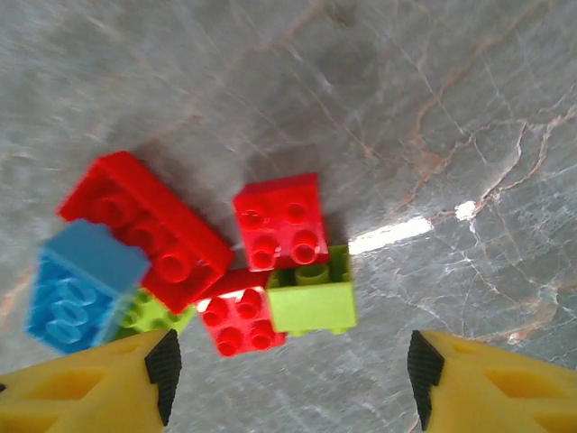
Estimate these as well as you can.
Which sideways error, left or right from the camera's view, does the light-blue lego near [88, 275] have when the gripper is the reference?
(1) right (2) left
2
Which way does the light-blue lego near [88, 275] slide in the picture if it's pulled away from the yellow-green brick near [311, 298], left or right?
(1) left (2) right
1
